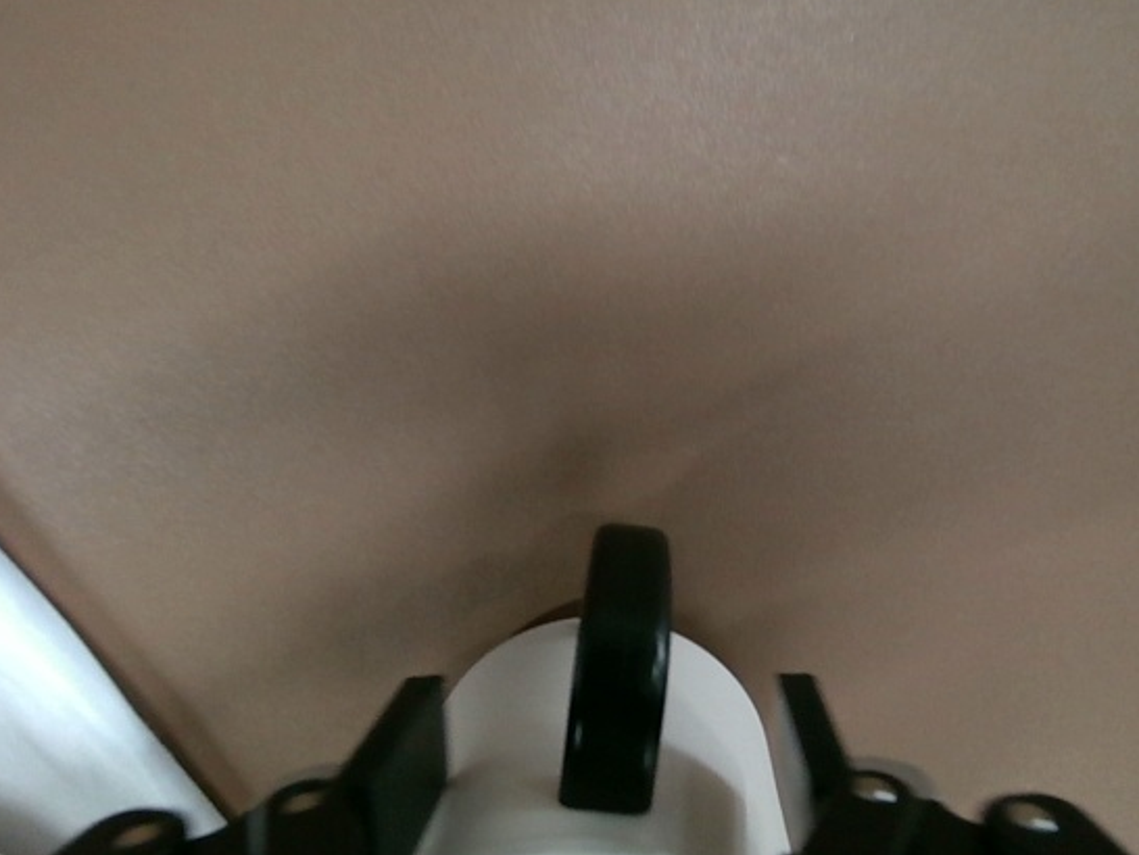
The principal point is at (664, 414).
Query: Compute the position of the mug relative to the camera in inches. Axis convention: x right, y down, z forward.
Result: (-1.0, 2.3, 5.5)
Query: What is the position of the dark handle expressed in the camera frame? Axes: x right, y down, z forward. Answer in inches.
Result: (-0.3, 1.5, 5.0)
